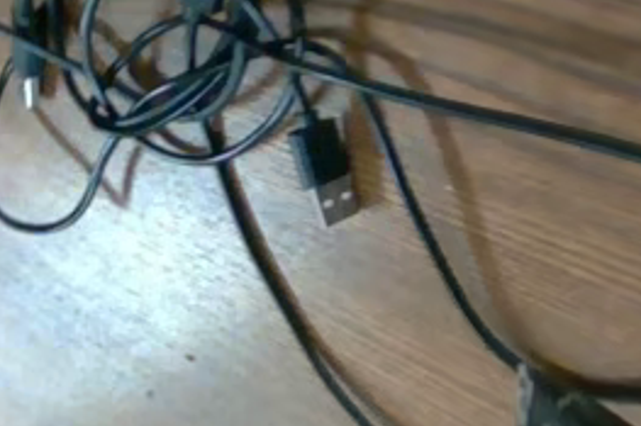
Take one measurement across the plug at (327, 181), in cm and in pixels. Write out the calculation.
Actual size ≈ 3.1 cm
Edges: (312, 118), (338, 222)
Size in the image = sqrt((338 - 312)^2 + (222 - 118)^2) = 107 px
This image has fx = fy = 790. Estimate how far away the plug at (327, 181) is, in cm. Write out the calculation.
Depth = focal length * actual size / size in the image = 790 * 3.1 / 107 = 22.9 cm
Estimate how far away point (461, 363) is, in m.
0.21
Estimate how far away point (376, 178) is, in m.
0.22
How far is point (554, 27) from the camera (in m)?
0.18
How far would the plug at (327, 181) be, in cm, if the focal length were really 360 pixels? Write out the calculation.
Depth = focal length * actual size / size in the image = 360 * 3.1 / 107 = 10.4 cm
